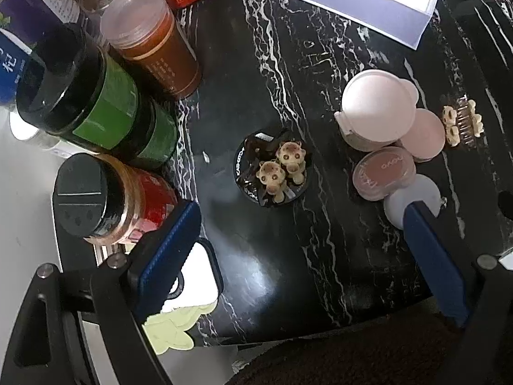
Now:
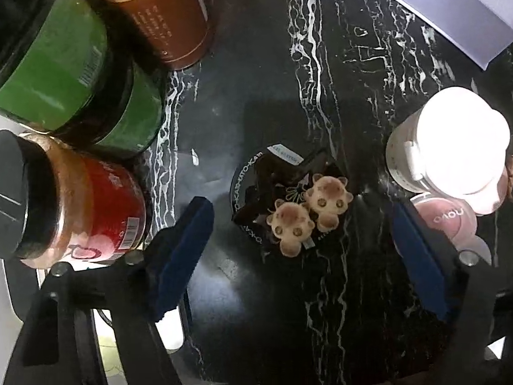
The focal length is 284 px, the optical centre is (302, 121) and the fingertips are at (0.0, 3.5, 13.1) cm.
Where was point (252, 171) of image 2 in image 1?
[245, 153]
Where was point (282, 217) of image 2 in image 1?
[264, 169]
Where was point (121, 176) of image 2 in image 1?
[157, 178]
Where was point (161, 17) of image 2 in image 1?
[166, 64]
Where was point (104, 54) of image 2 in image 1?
[137, 95]
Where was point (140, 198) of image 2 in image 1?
[172, 193]
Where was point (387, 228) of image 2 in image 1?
[351, 182]
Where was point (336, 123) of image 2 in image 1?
[300, 114]
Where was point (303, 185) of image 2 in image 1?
[276, 152]
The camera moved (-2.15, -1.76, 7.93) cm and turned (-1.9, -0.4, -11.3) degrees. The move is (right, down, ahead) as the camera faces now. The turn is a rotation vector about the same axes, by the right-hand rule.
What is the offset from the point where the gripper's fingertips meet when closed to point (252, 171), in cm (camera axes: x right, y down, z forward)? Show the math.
Same point in image 1: (245, 153)
Lens distortion: small
Corrected for the turn = (245, 153) rotated by (1.9, 0.4, 11.3) degrees = (243, 132)
Parallax in y = 132 - 171 = -39 px
Pixels from centre = 132 - 121 = 11 px
Depth = (focal length * move down - pixels from centre * move ahead) / parallax = (284 * (-1.76) - 11 * 7.93) / (-39) = (-499.84 - 87.23) / (-39) = -587.07 / (-39) = 15.1 cm
Right of the camera = (x - centre x) * depth / focal length = (252 - 302) * 15.1 / 284 = -2.7 cm
Down from the camera = (y - centre y) * depth / focal length = (171 - 121) * 15.1 / 284 = 2.7 cm
Offset = (right, down, depth) - fingertips = (-2.7, 2.7, 15.1) - (0.0, 3.5, 13.1) = (-2.7, -0.8, 2.0) cm
Between the fingers? no
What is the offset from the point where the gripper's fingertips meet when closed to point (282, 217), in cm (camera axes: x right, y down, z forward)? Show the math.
Same point in image 1: (264, 169)
Lens distortion: small
Corrected for the turn = (264, 169) rotated by (1.9, 0.4, 11.3) degrees = (258, 151)
Parallax in y = 151 - 217 = -66 px
Pixels from centre = 151 - 121 = 30 px
Depth = (focal length * move down - pixels from centre * move ahead) / parallax = (284 * (-1.76) - 30 * 7.93) / (-66) = (-499.84 - 237.9) / (-66) = -737.74 / (-66) = 11.2 cm
Right of the camera = (x - centre x) * depth / focal length = (282 - 302) * 11.2 / 284 = -0.8 cm
Down from the camera = (y - centre y) * depth / focal length = (217 - 121) * 11.2 / 284 = 3.8 cm
Offset = (right, down, depth) - fingertips = (-0.8, 3.8, 11.2) - (0.0, 3.5, 13.1) = (-0.8, 0.3, -1.9) cm
Between the fingers? yes
